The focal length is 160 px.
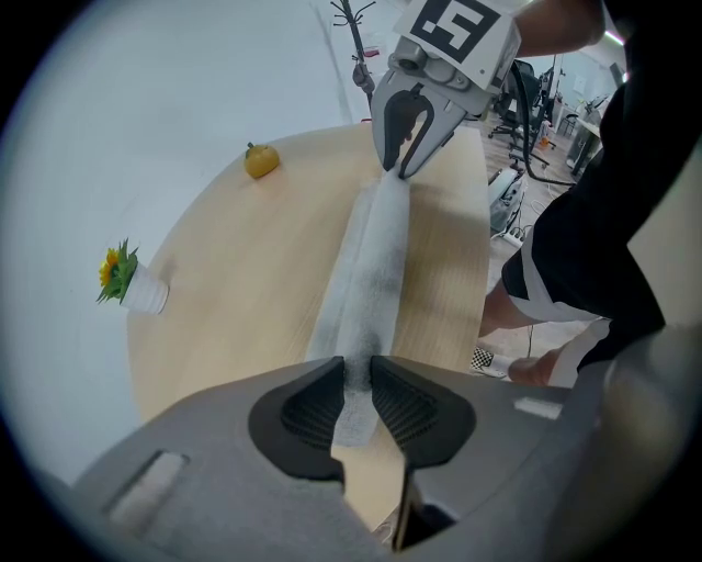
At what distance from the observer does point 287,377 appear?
0.236 feet

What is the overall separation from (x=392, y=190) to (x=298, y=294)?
0.523ft

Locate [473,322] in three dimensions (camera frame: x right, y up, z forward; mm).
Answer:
(108, -41, 128)

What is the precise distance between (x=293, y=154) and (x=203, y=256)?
0.36 m

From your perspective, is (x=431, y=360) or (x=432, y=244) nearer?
(x=431, y=360)

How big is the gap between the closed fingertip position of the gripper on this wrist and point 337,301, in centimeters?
6.8

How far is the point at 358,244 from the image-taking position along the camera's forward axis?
191 millimetres

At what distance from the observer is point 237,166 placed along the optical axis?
51.7 cm

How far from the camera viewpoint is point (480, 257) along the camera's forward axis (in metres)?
0.15

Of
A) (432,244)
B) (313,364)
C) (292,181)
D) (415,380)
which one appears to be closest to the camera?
(415,380)

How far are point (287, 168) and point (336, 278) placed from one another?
0.35m

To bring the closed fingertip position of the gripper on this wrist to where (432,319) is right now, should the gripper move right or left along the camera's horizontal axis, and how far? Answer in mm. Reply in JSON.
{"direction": "right", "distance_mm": 63}

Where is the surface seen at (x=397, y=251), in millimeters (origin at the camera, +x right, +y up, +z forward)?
(42, 25, 154)

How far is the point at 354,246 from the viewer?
19.0 centimetres

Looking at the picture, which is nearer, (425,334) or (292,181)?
(425,334)

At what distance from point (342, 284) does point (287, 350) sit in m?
0.09

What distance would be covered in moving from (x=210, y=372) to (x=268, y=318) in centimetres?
12.2

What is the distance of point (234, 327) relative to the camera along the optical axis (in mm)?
182

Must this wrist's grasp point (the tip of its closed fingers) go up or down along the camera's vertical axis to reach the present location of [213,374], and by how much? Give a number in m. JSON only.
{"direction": "down", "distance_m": 0.074}

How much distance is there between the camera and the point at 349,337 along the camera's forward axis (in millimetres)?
127

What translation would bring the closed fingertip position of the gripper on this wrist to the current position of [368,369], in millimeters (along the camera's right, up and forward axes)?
(3, -17, 6)

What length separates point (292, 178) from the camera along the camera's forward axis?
1.026 feet

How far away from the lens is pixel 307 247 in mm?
208

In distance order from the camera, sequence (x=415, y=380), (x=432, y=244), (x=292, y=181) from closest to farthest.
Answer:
(x=415, y=380)
(x=432, y=244)
(x=292, y=181)

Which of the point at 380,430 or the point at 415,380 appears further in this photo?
the point at 380,430

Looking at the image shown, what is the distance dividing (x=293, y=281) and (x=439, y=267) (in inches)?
6.42

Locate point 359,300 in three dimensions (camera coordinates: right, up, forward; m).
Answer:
(0.005, -0.019, 0.139)
